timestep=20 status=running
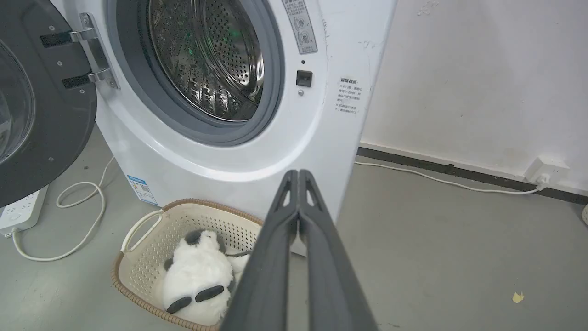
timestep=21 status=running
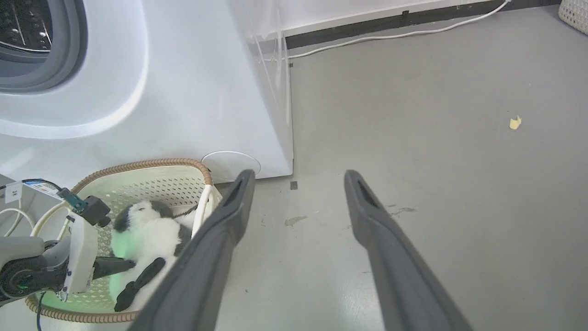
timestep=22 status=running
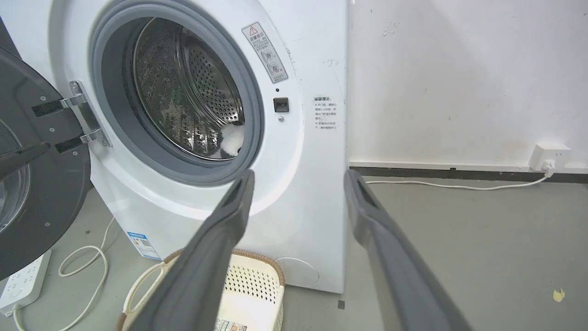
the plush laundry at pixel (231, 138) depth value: 0.596 meters.
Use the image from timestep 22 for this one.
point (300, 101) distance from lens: 0.325 meters.
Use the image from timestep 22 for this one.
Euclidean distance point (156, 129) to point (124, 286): 0.485 meters.
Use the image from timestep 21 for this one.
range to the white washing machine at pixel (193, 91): 0.287 meters.
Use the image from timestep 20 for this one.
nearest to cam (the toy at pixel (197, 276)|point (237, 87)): The toy at pixel (197, 276).
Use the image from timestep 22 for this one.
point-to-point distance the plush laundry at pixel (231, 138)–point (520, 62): 0.869 meters.
